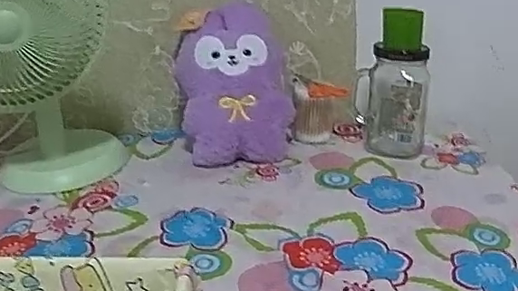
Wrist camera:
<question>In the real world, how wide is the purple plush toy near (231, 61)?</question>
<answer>12.7 cm</answer>
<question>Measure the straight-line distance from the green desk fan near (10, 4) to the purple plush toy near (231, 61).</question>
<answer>28.2 cm</answer>
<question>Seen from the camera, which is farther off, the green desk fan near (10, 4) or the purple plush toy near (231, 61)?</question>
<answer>the purple plush toy</answer>
